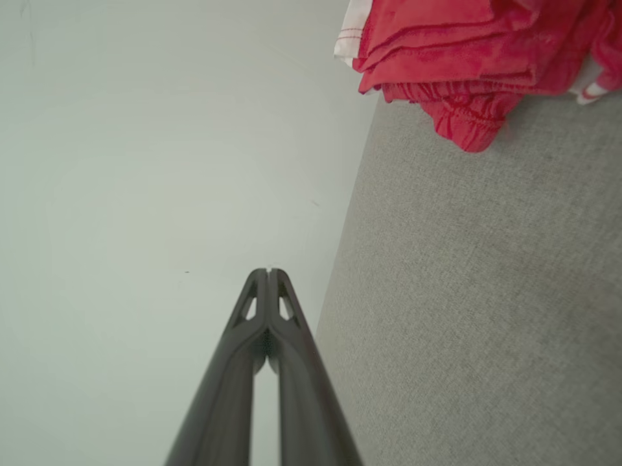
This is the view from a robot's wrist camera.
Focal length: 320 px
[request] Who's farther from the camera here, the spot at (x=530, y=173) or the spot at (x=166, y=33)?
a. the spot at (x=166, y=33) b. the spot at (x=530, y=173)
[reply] a
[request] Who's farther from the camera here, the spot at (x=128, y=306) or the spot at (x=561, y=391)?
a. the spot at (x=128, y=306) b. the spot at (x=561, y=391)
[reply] a
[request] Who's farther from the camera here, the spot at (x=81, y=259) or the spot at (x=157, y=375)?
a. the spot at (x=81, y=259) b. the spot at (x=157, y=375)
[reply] b
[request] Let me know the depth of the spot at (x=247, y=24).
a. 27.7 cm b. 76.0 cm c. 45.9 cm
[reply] c
